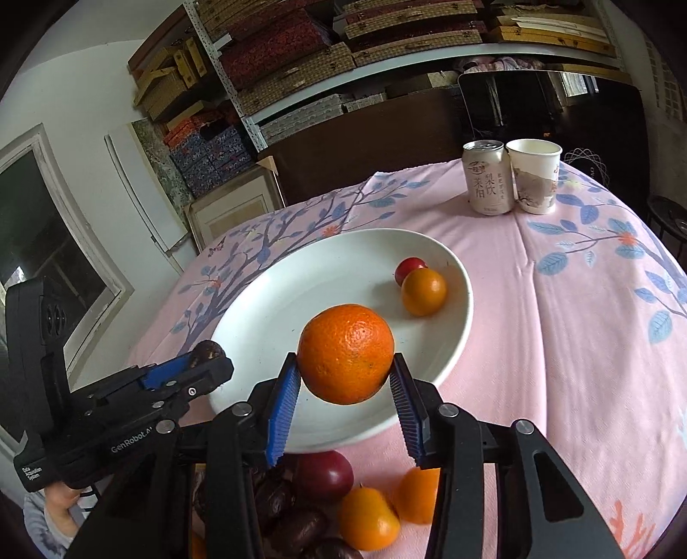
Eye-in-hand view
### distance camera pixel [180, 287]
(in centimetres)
51.0 centimetres.

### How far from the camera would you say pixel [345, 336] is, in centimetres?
10.3 centimetres.

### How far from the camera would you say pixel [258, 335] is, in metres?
0.280 metres.

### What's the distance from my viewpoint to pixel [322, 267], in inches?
12.5 inches.

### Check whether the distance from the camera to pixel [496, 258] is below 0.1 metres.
Nope.

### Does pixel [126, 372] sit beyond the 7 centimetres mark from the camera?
Yep.

